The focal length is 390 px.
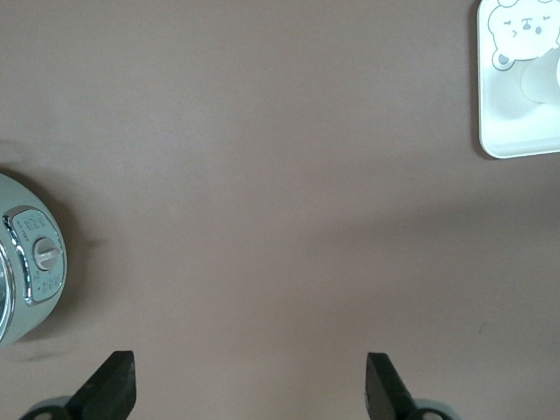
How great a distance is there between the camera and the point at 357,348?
0.59m

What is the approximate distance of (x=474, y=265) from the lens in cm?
57.9

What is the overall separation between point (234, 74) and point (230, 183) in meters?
0.14

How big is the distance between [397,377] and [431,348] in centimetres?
53.5

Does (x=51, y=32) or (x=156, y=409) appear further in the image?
(x=156, y=409)

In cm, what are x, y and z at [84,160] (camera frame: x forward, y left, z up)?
(54.2, 27.1, 6.8)

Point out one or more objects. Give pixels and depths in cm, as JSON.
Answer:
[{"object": "tray", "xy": [515, 121], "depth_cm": 54.7}]

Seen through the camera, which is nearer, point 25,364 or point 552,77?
point 552,77

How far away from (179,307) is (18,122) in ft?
1.11

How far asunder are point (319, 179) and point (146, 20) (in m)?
0.31

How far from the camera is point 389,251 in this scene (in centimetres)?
57.2

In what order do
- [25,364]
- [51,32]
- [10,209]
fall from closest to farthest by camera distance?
[10,209], [51,32], [25,364]

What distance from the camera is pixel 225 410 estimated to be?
60.4 cm

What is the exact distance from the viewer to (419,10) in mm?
526

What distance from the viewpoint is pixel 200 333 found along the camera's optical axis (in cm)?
58.4

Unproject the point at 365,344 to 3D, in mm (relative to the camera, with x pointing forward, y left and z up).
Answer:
(593, -131, -205)

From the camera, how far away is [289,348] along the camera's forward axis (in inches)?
23.27

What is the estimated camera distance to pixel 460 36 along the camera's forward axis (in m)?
0.53
